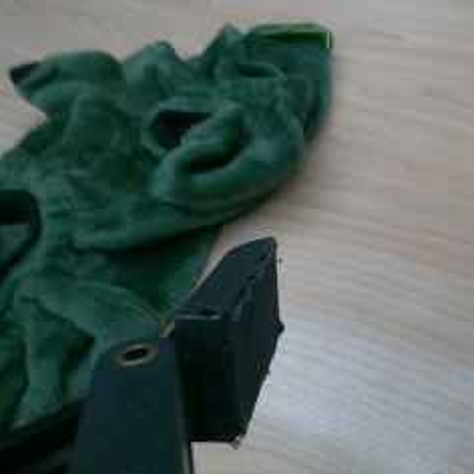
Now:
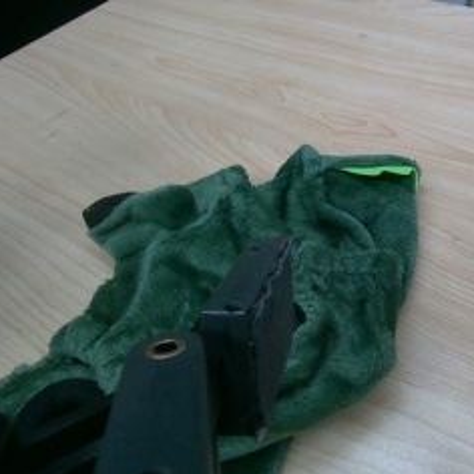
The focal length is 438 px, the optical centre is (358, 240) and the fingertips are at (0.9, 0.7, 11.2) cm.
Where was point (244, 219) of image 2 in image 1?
[170, 80]
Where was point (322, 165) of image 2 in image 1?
[242, 35]
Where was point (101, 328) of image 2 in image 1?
[32, 156]
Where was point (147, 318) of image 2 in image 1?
[77, 143]
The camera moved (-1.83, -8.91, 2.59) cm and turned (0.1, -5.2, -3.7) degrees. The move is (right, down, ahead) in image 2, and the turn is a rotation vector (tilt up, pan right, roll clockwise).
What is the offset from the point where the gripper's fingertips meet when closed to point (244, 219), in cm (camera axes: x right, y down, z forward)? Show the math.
Same point in image 1: (170, 80)
Lens distortion: small
Corrected for the turn = (170, 80) rotated by (-0.1, 5.2, 3.7) degrees = (226, 76)
Shift in y = 76 - 219 = -143 px
Pixels from centre = 76 - 240 = -164 px
Depth = (focal length * move down - pixels from centre * move ahead) / shift = (438 * (-8.91) - (-164) * 2.59) / (-143) = (-3902.58 - (-424.76)) / (-143) = -3477.82 / (-143) = 24.3 cm
Right of the camera = (x - centre x) * depth / focal length = (244 - 358) * 24.3 / 438 = -6.3 cm
Down from the camera = (y - centre y) * depth / focal length = (219 - 240) * 24.3 / 438 = -1.2 cm
Offset = (right, down, depth) - fingertips = (-6.3, -1.2, 24.3) - (0.9, 0.7, 11.2) = (-7.2, -1.9, 13.1) cm
Between the fingers? no
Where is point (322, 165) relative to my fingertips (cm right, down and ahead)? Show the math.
Same point in image 1: (242, 35)
Lens distortion: small
Corrected for the turn = (242, 35) rotated by (-0.1, 5.2, 3.7) degrees = (297, 34)
Shift in y = 34 - 165 = -131 px
Pixels from centre = 34 - 240 = -206 px
Depth = (focal length * move down - pixels from centre * move ahead) / shift = (438 * (-8.91) - (-206) * 2.59) / (-131) = (-3902.58 - (-533.54)) / (-131) = -3369.04 / (-131) = 25.7 cm
Right of the camera = (x - centre x) * depth / focal length = (322 - 358) * 25.7 / 438 = -2.1 cm
Down from the camera = (y - centre y) * depth / focal length = (165 - 240) * 25.7 / 438 = -4.4 cm
Offset = (right, down, depth) - fingertips = (-2.1, -4.4, 25.7) - (0.9, 0.7, 11.2) = (-3.0, -5.1, 14.5) cm
Between the fingers? no
